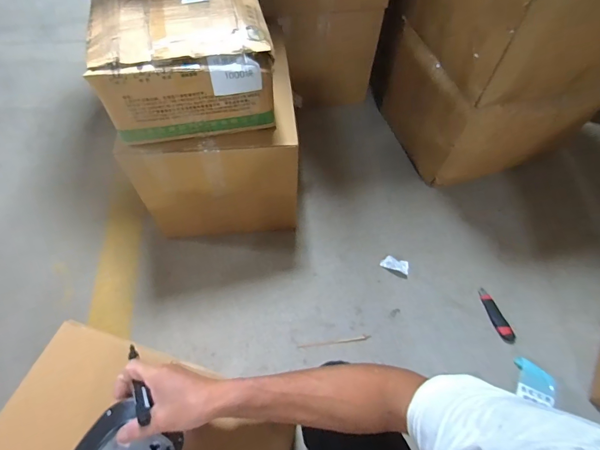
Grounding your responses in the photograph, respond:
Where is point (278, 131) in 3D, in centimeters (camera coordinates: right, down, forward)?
(-5.3, -23.2, 86.0)

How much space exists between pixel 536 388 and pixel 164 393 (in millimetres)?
926

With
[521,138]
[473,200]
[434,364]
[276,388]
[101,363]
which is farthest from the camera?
[473,200]

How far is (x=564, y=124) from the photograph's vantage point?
3.430ft

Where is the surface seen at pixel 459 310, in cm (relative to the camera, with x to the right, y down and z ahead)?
(47.5, 25.3, 102.9)

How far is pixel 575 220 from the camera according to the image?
1.20 m

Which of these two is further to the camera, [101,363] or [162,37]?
[162,37]

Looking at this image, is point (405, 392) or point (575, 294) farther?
point (575, 294)

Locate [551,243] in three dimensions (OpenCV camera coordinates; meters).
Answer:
(0.881, 0.064, 1.212)

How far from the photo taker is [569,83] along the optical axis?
94.5cm

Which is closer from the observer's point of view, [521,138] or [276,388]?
[276,388]

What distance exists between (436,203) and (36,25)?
6.775 ft

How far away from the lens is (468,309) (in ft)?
3.37

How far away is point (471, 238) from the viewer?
45.52 inches

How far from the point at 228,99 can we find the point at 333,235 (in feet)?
1.92

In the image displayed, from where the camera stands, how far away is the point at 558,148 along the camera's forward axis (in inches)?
44.68

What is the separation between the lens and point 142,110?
2.359ft

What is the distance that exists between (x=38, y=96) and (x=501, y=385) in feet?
6.55

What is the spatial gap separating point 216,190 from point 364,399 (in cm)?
66.4

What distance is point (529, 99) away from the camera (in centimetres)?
97.4

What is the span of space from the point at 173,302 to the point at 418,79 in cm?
103.2

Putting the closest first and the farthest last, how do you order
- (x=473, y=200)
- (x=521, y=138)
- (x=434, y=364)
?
(x=434, y=364), (x=521, y=138), (x=473, y=200)

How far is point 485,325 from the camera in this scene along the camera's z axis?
3.288ft
